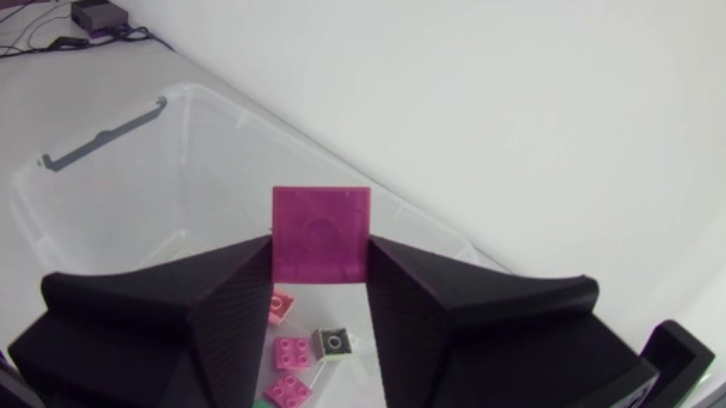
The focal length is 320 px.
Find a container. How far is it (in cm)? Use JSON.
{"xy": [99, 145], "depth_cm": 20.0}
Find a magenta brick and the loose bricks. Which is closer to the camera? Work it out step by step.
Magenta brick: at (322, 234), depth ≈ 9.9 cm
Loose bricks: at (296, 358), depth ≈ 25.7 cm
Depths: 9.9 < 25.7
Answer: magenta brick
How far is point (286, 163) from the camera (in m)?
0.248
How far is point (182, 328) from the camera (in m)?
0.037
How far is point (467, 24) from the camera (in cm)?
37.6
